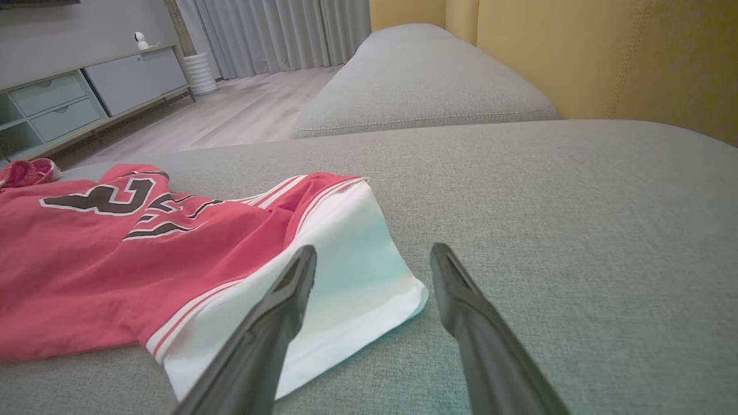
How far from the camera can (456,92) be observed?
1.881ft

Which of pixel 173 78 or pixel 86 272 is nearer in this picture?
pixel 86 272

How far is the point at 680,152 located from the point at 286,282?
15.37 inches

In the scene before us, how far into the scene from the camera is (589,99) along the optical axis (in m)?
0.489

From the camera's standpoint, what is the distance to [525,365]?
61mm

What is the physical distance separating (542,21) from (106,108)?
8.284ft

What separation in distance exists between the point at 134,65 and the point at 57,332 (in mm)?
2758

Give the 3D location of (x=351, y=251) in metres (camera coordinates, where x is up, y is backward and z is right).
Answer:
(-0.011, -0.163, -0.010)

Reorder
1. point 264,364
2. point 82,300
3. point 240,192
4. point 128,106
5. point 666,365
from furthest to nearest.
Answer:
point 128,106, point 240,192, point 82,300, point 666,365, point 264,364

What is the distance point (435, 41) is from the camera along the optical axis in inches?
43.85

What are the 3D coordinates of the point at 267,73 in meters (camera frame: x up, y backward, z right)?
(1.960, -3.475, -1.266)

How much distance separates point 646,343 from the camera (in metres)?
0.134

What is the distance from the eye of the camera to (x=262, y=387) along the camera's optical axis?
6.5cm

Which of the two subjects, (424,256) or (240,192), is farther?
(240,192)

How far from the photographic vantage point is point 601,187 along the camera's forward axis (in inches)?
8.89

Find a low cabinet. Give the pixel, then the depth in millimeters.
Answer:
[70, 98], 1629 millimeters

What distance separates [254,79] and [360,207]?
3.795 meters

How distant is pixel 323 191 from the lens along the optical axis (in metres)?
0.198
